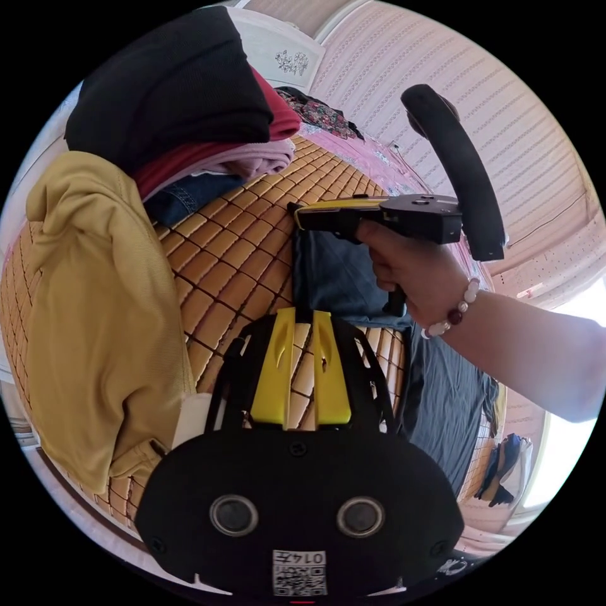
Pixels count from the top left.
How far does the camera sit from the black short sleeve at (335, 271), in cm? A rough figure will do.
That's 22 cm.

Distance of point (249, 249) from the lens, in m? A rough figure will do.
I'd say 0.19 m.

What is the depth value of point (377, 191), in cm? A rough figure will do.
Estimated at 41 cm.

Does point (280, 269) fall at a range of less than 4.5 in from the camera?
no

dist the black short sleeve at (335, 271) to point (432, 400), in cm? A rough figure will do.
Roughly 28 cm in a straight line.

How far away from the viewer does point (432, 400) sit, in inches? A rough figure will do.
I'd estimate 9 in.

